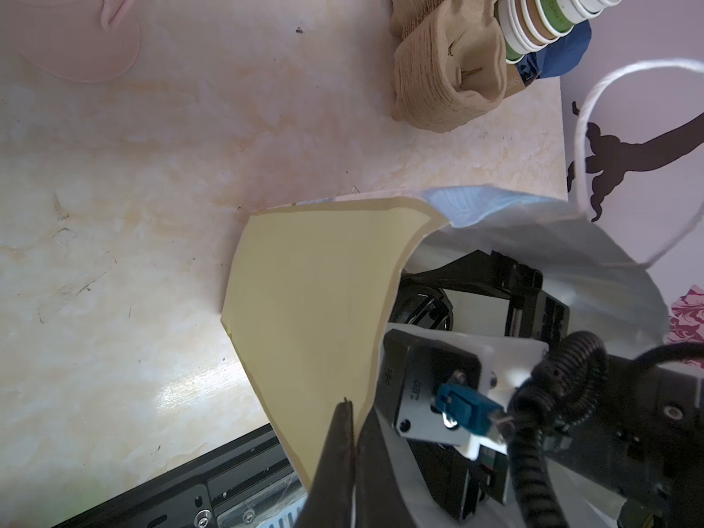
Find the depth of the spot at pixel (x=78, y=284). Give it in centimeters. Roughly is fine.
26 centimeters
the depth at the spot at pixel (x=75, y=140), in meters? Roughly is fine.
0.25 meters
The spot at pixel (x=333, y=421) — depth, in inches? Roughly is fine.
3 inches
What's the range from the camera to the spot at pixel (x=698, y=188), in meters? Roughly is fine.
0.52 meters
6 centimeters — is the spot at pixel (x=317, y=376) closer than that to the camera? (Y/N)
N
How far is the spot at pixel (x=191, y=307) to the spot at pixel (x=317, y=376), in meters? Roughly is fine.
0.24 meters
